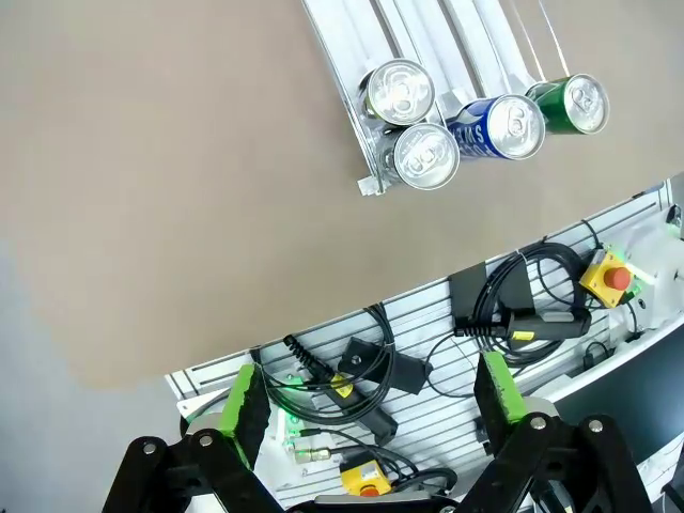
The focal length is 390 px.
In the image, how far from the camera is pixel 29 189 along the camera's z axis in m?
0.390

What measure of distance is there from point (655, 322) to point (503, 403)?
2.351ft

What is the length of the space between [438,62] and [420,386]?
0.501m

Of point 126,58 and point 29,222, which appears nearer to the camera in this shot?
point 126,58

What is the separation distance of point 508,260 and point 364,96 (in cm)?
40.9

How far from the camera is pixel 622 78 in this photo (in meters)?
0.382

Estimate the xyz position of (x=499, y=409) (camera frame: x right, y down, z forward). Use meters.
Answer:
(0.048, 0.045, 0.106)

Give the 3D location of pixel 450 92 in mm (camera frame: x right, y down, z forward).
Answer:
(117, -182, 379)

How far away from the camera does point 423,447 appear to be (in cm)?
69.2

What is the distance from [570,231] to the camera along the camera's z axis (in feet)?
1.939

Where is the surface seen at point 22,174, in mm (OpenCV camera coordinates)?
(-428, -117, 384)

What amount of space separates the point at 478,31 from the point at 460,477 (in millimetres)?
819

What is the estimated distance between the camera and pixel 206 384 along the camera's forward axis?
0.633 metres

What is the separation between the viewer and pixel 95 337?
44.9 cm

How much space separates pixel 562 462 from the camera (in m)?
0.084

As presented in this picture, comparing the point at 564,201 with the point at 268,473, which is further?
the point at 268,473

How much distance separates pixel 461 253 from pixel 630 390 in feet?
1.814

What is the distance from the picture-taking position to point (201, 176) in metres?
0.401

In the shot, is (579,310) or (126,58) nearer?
(126,58)

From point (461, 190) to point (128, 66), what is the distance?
1.350 feet

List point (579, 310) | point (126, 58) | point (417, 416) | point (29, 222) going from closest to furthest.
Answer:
point (126, 58), point (29, 222), point (579, 310), point (417, 416)

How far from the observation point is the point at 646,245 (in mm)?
560

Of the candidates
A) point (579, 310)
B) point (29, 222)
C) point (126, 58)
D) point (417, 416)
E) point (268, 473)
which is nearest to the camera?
point (126, 58)
